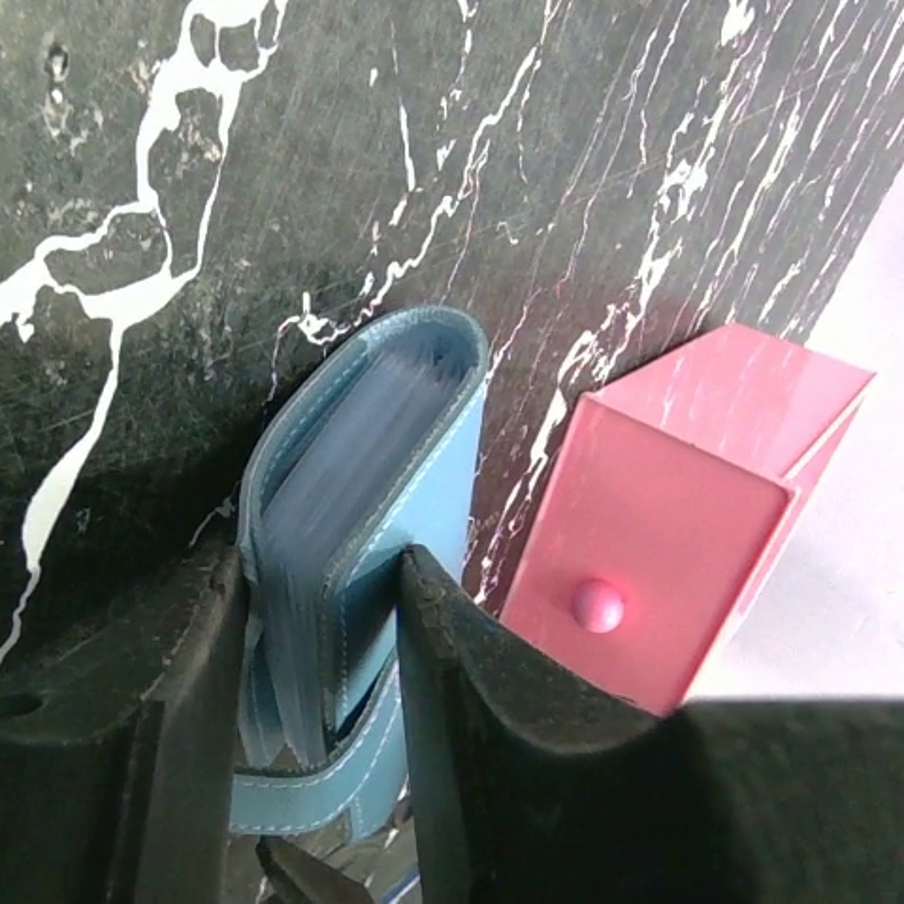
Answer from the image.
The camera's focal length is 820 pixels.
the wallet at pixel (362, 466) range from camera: 6 inches
